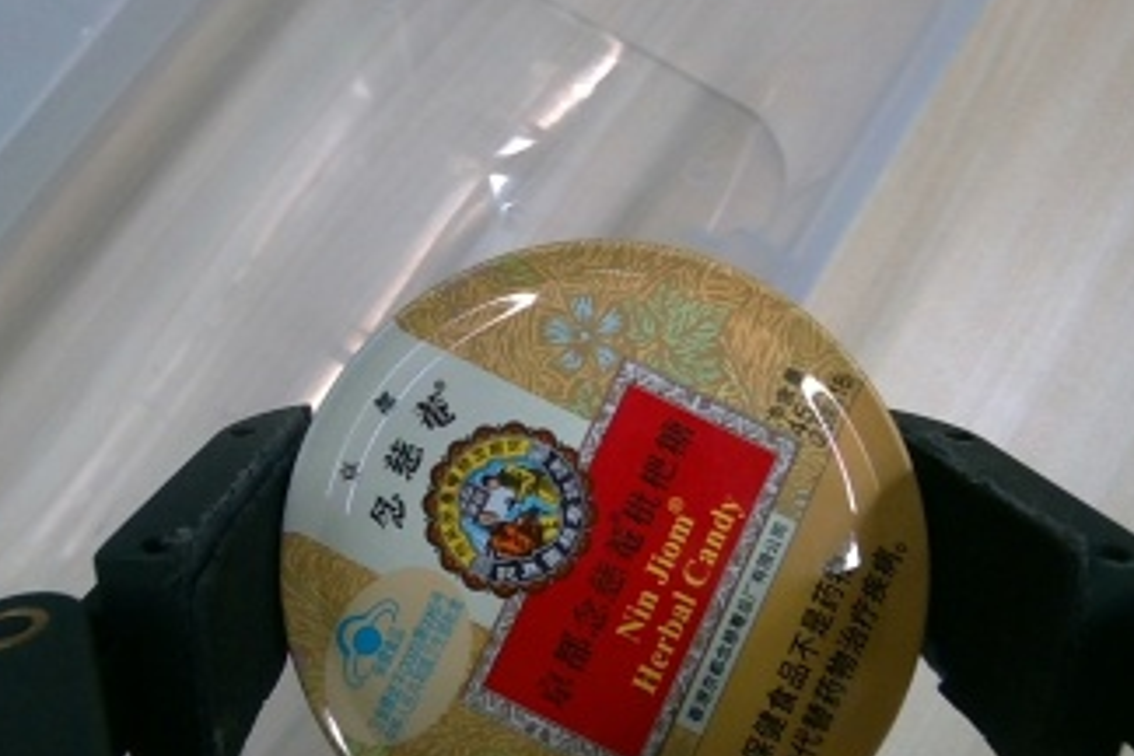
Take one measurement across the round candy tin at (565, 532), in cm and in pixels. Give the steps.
True span ≈ 6.7 cm
Opposite edges: (288, 532), (922, 532)
Span in the image = 922 - 288 = 634 px
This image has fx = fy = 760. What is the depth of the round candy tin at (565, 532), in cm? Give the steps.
Distance = focal length * true span / span in the image = 760 * 6.7 / 634 = 8.0 cm
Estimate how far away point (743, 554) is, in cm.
7.8
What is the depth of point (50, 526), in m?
0.220
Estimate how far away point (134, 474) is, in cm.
22.3
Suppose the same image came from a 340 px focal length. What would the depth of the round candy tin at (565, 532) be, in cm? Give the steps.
Distance = focal length * true span / span in the image = 340 * 6.7 / 634 = 3.6 cm
